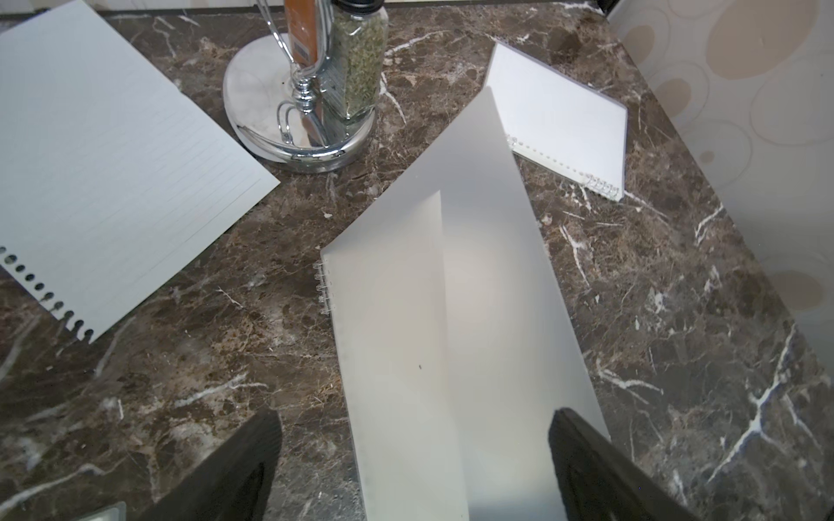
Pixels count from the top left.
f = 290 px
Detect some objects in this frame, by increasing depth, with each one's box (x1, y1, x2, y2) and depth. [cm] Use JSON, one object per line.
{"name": "glass spice jar", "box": [319, 0, 388, 120], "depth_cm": 24.0}
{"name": "orange spice container", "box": [285, 0, 318, 67], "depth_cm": 25.2}
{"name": "chrome condiment stand", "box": [223, 0, 377, 173], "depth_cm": 27.2}
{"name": "small white notepad", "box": [485, 43, 627, 201], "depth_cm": 37.5}

